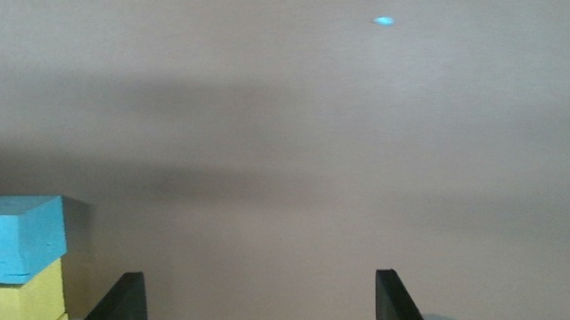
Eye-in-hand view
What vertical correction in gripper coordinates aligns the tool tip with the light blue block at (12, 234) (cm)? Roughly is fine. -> 4 cm down
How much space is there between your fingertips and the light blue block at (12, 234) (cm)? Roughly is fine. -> 26 cm
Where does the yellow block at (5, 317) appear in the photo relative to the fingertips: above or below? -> below
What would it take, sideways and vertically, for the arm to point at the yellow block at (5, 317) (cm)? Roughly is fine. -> 23 cm to the left / 11 cm down
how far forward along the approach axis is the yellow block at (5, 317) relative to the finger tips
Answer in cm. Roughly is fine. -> 15 cm
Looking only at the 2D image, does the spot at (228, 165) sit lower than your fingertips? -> no
